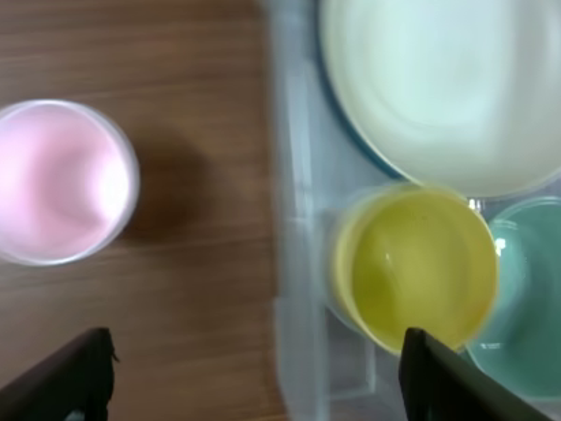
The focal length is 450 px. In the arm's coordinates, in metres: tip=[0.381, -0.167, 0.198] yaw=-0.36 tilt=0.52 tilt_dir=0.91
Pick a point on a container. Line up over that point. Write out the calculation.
Container: at (287, 219)
Spot straight below the gripper: (207, 251)
Error right in the picture ≈ 0.055 m
Error up in the picture ≈ 0.022 m
Picture right, in the arm's axes = (cos(yaw), sin(yaw)) = (cos(-0.36), sin(-0.36)) = (0.936, -0.352)
Picture up, in the arm's axes = (-sin(yaw), cos(yaw)) = (0.352, 0.936)
Move = error right × picture right + error up × picture up = 0.055 × (0.936, -0.352) + 0.022 × (0.352, 0.936) = (0.059, 0.001) m
Goal = tip + move = (0.381, -0.167) + (0.059, 0.001) = (0.440, -0.166) m
Distance to move = √(0.059² + 0.001²) = 0.059 m
Lined up before the move (within 0.02 m)? 0.059 ≥ 0.02, so no
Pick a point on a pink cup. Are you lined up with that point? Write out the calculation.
Pink cup: at (45, 181)
Spot straight below the gripper: (207, 251)
Error right in the picture ≈ -0.093 m
Error up in the picture ≈ 0.044 m
Picture right, in the arm's axes = (cos(yaw), sin(yaw)) = (cos(-0.36), sin(-0.36)) = (0.936, -0.352)
Picture up, in the arm's axes = (-sin(yaw), cos(yaw)) = (0.352, 0.936)
Move = error right × picture right + error up × picture up = -0.093 × (0.936, -0.352) + 0.044 × (0.352, 0.936) = (-0.072, 0.074) m
Goal = tip + move = (0.381, -0.167) + (-0.072, 0.074) = (0.309, -0.093) m
Distance to move = √((-0.072)² + 0.074²) = 0.103 m
Lined up (within 0.02 m)? 0.103 ≥ 0.02, so no
